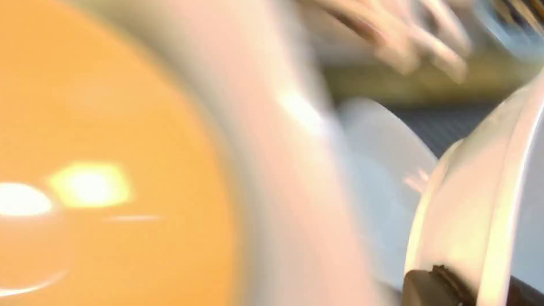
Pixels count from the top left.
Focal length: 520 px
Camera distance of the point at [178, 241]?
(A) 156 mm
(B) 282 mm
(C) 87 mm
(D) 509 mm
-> B
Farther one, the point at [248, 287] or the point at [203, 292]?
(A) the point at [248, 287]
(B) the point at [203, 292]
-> A
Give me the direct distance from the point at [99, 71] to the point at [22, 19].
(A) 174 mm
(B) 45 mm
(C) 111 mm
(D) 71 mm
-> B
